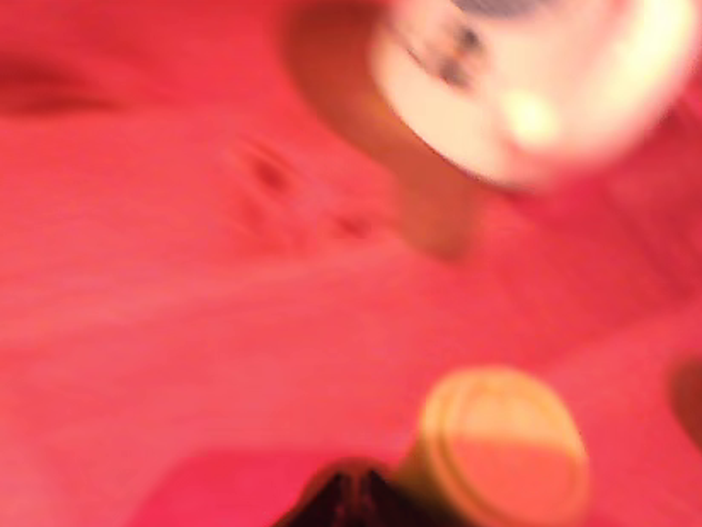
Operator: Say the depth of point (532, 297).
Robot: That's 20.3 cm.
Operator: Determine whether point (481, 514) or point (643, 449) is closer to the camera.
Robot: It looks like point (481, 514) is nearer.
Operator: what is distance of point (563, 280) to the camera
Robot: It's about 21.4 cm away.
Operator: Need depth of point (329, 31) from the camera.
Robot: Looks like 24.2 cm.
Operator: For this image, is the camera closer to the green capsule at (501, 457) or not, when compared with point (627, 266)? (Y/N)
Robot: Y.
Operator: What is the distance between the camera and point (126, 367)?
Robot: Maybe 13.7 cm.
